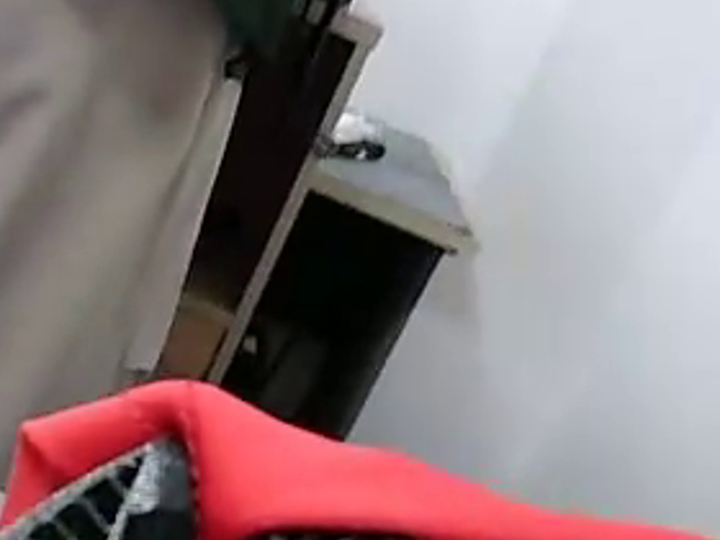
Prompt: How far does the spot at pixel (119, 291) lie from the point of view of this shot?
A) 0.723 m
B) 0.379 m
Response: A) 0.723 m

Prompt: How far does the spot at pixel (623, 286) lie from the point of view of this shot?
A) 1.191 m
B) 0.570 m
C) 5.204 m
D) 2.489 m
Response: A) 1.191 m

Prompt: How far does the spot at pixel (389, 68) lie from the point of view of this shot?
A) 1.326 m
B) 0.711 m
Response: A) 1.326 m

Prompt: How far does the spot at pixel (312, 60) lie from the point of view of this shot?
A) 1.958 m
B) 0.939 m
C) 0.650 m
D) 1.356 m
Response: B) 0.939 m

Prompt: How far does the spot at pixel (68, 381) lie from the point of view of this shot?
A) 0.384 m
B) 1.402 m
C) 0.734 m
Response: C) 0.734 m

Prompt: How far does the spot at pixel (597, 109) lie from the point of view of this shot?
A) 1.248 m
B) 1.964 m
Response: A) 1.248 m

